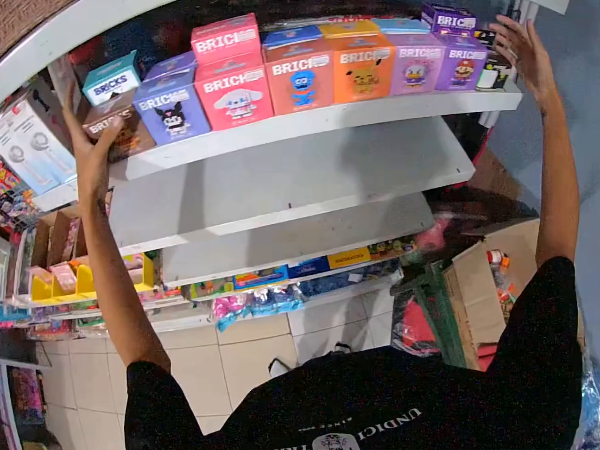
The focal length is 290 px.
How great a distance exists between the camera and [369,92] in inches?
13.25

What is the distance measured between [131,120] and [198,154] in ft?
0.351

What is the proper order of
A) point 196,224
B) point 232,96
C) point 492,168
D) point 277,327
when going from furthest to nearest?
point 277,327, point 492,168, point 196,224, point 232,96

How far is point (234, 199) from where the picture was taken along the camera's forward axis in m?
0.591

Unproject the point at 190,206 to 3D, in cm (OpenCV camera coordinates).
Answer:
(-24.1, -3.8, 59.6)

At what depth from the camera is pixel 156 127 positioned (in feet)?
1.024

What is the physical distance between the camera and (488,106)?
0.363 meters

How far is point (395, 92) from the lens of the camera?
347 mm

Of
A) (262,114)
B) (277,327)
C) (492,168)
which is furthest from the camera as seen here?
(277,327)

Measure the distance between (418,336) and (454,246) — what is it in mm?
557

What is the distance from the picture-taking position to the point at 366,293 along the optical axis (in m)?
1.375

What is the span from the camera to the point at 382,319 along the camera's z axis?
4.565ft

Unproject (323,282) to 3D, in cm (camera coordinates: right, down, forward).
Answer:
(10.4, 25.7, 126.2)

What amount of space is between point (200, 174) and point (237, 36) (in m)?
0.397

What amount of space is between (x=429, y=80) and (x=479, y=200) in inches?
32.49

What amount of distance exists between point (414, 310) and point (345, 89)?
1.263 meters

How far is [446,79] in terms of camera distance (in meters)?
0.335

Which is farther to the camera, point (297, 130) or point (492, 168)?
point (492, 168)

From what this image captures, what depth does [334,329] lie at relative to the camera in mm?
1395

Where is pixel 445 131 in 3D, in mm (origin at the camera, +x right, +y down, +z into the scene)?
(363, -233, 621)

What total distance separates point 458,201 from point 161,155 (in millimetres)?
1009

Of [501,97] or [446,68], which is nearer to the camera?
[446,68]

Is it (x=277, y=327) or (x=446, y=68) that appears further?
(x=277, y=327)
